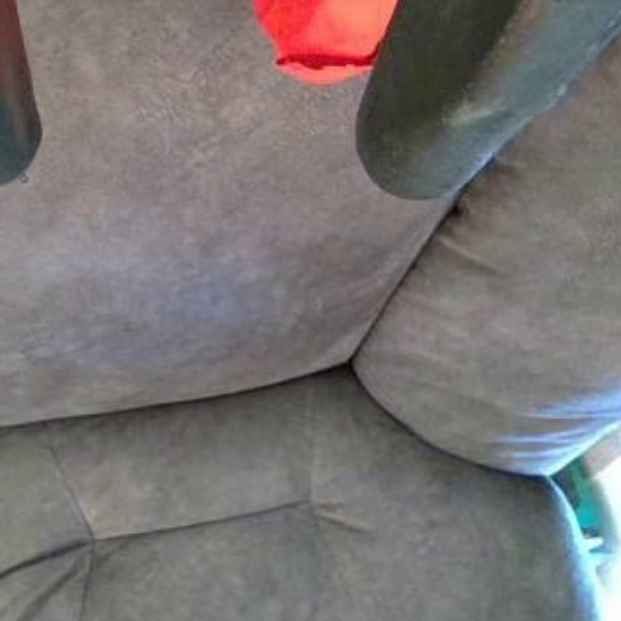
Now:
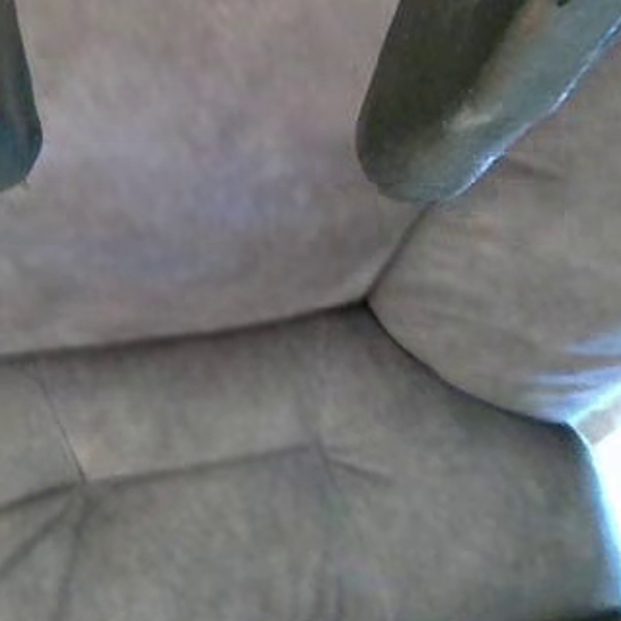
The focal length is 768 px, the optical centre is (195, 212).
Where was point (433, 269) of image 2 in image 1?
[406, 342]
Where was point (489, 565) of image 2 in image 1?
[467, 613]
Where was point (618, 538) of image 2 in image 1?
[590, 583]
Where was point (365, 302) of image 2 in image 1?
[349, 365]
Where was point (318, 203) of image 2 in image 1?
[295, 295]
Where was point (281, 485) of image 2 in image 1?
[273, 541]
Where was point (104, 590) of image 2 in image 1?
out of view
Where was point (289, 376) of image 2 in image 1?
[278, 439]
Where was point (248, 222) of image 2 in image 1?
[232, 314]
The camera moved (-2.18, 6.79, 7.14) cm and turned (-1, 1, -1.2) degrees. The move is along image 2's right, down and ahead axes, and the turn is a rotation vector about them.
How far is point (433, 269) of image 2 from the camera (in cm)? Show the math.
Match in image 1: (406, 342)
Lens distortion: small
Without the rotation = (406, 342) rotated by (1, -1, 1.2) degrees = (388, 332)
Disparity in y = 332 - 269 = 63 px
Pixels from centre = 332 - 212 = 120 px
Depth = (focal length · move down - pixels from centre · move ahead) / disparity = (768 · 6.79 - 120 · 7.14) / 63 = (5214.72 - 856.8) / 63 = 4357.92 / 63 = 69.2 cm
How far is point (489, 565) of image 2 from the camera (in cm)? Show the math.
Match in image 1: (467, 613)
Lens distortion: small
Without the rotation = (467, 613) rotated by (1, -1, 1.2) degrees = (441, 599)
Disparity in x = 441 - 489 = -48 px
Pixels from centre = 441 - 195 = 246 px
Depth = (focal length · move right - pixels from centre · move ahead) / disparity = (768 · (-2.18) - 246 · 7.14) / (-48) = (-1674.24 - 1756.44) / (-48) = -3430.68 / (-48) = 71.5 cm
